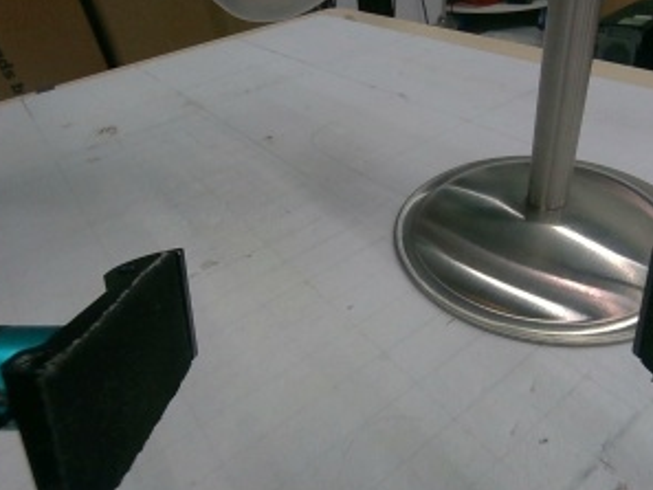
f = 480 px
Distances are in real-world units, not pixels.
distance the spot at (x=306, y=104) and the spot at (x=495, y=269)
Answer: Around 10 inches, point to point.
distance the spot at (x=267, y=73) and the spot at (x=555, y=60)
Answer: Around 14 inches, point to point.
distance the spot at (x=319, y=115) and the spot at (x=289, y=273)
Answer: Around 8 inches, point to point.
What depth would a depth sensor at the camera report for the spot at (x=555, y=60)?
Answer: About 7 inches.
